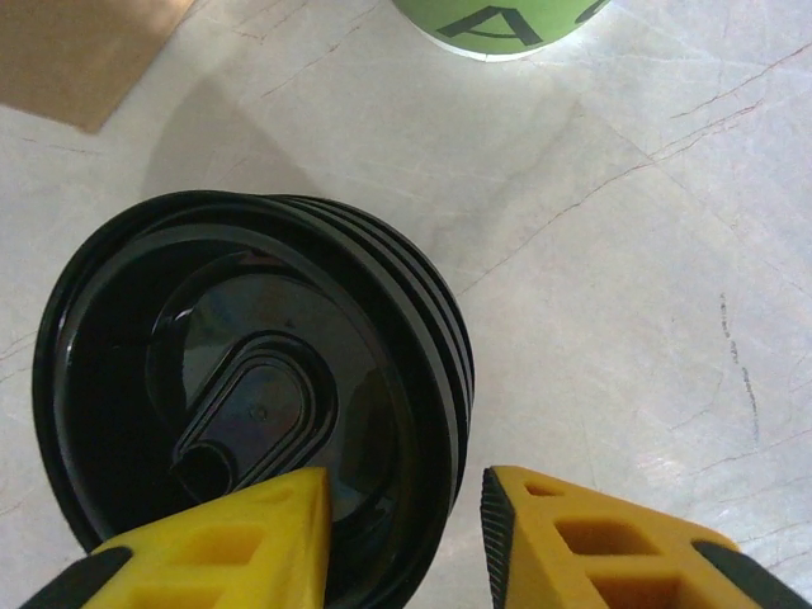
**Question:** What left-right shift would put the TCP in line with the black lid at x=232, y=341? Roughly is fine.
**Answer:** 0.04 m to the left.

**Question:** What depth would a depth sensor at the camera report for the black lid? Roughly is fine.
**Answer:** 0.11 m.

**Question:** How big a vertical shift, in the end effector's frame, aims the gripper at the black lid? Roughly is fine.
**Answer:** 0.02 m up.

